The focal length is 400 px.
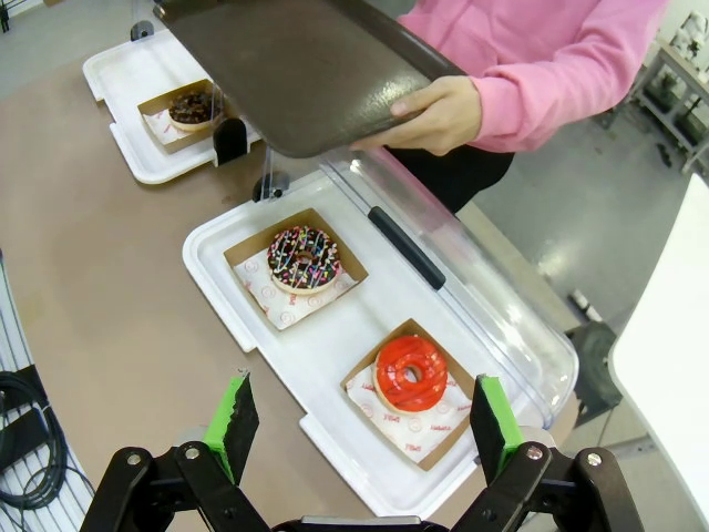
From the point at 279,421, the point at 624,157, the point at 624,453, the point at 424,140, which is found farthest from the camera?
the point at 624,157

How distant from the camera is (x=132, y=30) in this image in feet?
2.186

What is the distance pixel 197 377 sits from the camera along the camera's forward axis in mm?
440

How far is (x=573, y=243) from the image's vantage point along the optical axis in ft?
6.865

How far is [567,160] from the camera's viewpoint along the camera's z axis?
248.4cm

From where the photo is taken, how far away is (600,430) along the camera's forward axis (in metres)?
1.535

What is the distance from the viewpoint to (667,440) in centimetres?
54.1

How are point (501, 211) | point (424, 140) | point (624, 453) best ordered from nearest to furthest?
point (424, 140)
point (624, 453)
point (501, 211)

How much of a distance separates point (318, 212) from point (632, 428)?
1933 millimetres

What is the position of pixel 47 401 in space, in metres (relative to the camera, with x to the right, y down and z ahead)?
(-0.484, 0.201, 0.472)

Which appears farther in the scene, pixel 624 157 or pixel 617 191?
pixel 624 157

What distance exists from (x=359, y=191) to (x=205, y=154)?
0.246 metres

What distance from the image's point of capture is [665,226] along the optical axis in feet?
8.214

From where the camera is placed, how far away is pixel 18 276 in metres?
0.432

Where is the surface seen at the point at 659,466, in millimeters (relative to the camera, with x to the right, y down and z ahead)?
(1574, 994, 1462)

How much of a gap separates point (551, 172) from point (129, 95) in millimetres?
2456

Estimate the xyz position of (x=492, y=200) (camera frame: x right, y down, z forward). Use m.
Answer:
(0.751, -0.404, 2.087)

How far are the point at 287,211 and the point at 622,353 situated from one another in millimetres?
644

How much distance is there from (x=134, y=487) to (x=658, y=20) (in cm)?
73.9

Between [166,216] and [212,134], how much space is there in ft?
0.535

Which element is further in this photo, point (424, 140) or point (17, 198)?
point (17, 198)

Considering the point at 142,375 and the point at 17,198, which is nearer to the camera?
the point at 142,375

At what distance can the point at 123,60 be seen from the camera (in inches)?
26.61
